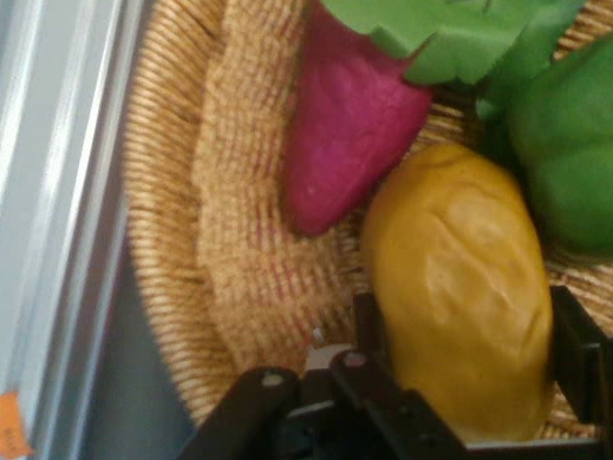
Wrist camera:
Point 458,131 is it farther from camera than point 164,159?
Answer:
Yes.
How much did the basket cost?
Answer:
I can't tell the basket's price from the photo.
If you measured straight from the yellow-orange potato seen at 462,282 to point 458,131 with a ruler, what would you get?
Answer:
Around 9.1 centimetres.
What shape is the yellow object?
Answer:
It is a rounded oval.
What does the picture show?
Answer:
A black gripper is around a yellow, potato-like object in a woven basket that also holds a magenta item and green items.
Quick one: depth of the yellow-orange potato seen at 462,282?
Answer:
Around 16.6 centimetres.
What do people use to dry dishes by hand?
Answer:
A dish towel.
